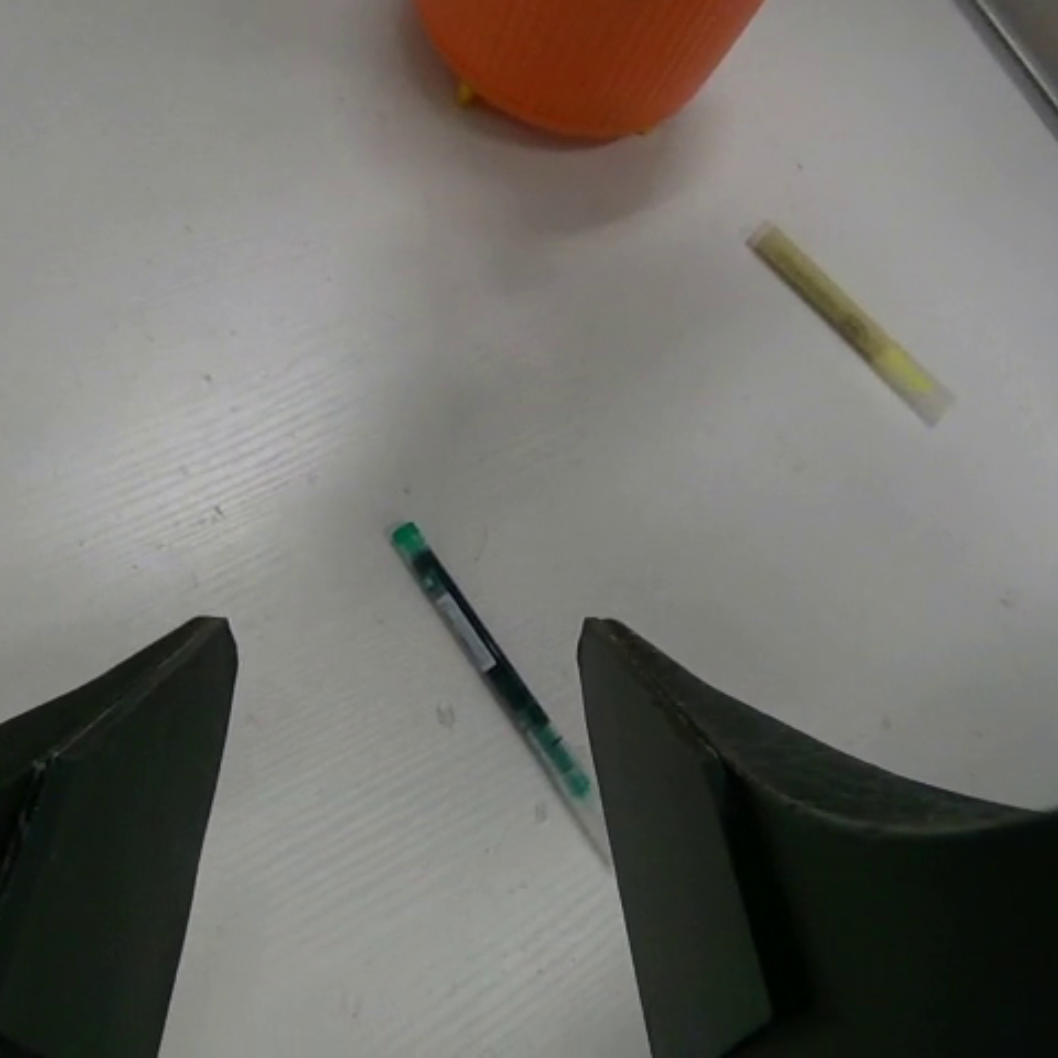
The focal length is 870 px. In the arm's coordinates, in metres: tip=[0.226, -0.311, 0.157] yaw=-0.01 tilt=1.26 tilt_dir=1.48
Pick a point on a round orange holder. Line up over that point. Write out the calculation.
Round orange holder: at (576, 67)
Going straight down, the gripper lands at: (315, 743)
Gap right in the picture ≈ 0.081 m
Gap up in the picture ≈ 0.251 m
Picture right, in the arm's axes = (cos(yaw), sin(yaw)) = (cos(-0.01), sin(-0.01)) = (1.000, -0.010)
Picture up, in the arm's axes = (-sin(yaw), cos(yaw)) = (0.010, 1.000)
Move = gap right × picture right + gap up × picture up = 0.081 × (1.000, -0.010) + 0.251 × (0.010, 1.000) = (0.084, 0.250) m
New position = tip + move = (0.226, -0.311) + (0.084, 0.250) = (0.310, -0.061) m
Length of the move = √(0.084² + 0.250²) = 0.264 m
Lined up already (within 0.02 m)? 0.264 ≥ 0.02, so no
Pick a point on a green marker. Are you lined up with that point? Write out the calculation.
Green marker: at (532, 721)
Going straight down, the gripper lands at: (315, 743)
Gap right in the picture ≈ 0.073 m
Gap up in the picture ≈ 0.009 m
Picture right, in the arm's axes = (cos(yaw), sin(yaw)) = (cos(-0.01), sin(-0.01)) = (1.000, -0.010)
Picture up, in the arm's axes = (-sin(yaw), cos(yaw)) = (0.010, 1.000)
Move = gap right × picture right + gap up × picture up = 0.073 × (1.000, -0.010) + 0.009 × (0.010, 1.000) = (0.073, 0.008) m
New position = tip + move = (0.226, -0.311) + (0.073, 0.008) = (0.299, -0.303) m
Length of the move = √(0.073² + 0.008²) = 0.073 m
Lined up (within 0.02 m)? 0.073 ≥ 0.02, so no
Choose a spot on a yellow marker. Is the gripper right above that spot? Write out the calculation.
Yellow marker: at (929, 397)
Going straight down, the gripper lands at: (315, 743)
Gap right in the picture ≈ 0.272 m
Gap up in the picture ≈ 0.163 m
Picture right, in the arm's axes = (cos(yaw), sin(yaw)) = (cos(-0.01), sin(-0.01)) = (1.000, -0.010)
Picture up, in the arm's axes = (-sin(yaw), cos(yaw)) = (0.010, 1.000)
Move = gap right × picture right + gap up × picture up = 0.272 × (1.000, -0.010) + 0.163 × (0.010, 1.000) = (0.274, 0.160) m
New position = tip + move = (0.226, -0.311) + (0.274, 0.160) = (0.500, -0.151) m
Length of the move = √(0.274² + 0.160²) = 0.317 m
Lined up (within 0.02 m)? 0.317 ≥ 0.02, so no
